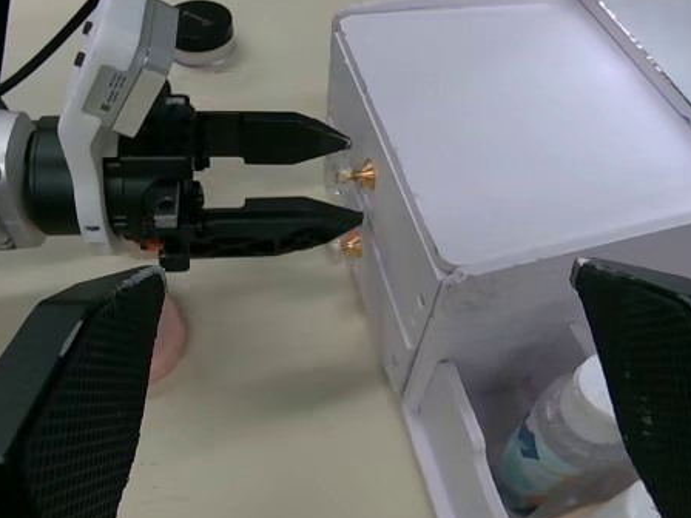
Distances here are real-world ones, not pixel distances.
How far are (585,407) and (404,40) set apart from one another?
17.6 cm

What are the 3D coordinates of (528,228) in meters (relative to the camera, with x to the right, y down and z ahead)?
(0.064, -0.011, 0.217)

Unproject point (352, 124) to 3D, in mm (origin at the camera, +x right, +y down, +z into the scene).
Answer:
(3, -64, 284)

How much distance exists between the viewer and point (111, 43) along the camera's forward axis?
0.182m

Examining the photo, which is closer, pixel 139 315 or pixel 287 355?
pixel 139 315

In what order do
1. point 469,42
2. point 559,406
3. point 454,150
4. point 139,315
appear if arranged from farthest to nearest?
1. point 469,42
2. point 454,150
3. point 559,406
4. point 139,315

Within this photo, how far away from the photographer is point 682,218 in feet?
0.703

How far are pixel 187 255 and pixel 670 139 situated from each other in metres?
0.201

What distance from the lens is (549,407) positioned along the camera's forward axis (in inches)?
8.22

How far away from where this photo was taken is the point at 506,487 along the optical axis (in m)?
0.243

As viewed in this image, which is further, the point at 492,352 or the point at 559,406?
the point at 492,352

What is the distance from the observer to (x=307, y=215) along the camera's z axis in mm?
249

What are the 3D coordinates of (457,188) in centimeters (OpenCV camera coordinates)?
(4.1, -2.6, 22.7)

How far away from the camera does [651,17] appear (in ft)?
0.958

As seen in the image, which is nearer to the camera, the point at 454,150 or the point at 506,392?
the point at 454,150

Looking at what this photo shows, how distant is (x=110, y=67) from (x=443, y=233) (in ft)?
0.404

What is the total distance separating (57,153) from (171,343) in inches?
4.32

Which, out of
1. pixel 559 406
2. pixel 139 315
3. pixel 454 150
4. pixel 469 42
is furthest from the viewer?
pixel 469 42

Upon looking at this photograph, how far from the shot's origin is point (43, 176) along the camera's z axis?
0.750 ft

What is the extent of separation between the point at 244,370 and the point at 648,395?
0.241 metres

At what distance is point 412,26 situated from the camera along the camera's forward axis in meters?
0.284

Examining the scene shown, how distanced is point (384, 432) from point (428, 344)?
0.249 ft

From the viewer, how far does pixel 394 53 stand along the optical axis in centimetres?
27.2
